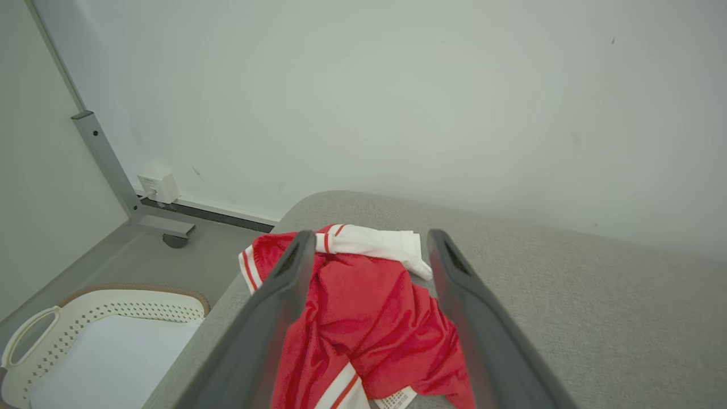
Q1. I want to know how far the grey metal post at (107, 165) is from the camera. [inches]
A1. Estimated at 27.7 in.

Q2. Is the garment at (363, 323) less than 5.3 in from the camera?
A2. Nope.

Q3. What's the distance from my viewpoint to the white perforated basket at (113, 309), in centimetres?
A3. The white perforated basket at (113, 309) sits about 54.9 cm away.

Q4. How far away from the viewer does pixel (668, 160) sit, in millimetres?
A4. Somewhere near 481 mm.

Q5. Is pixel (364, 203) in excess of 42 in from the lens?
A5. Nope.

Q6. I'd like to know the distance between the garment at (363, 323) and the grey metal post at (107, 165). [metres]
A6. My estimate is 0.832 m.

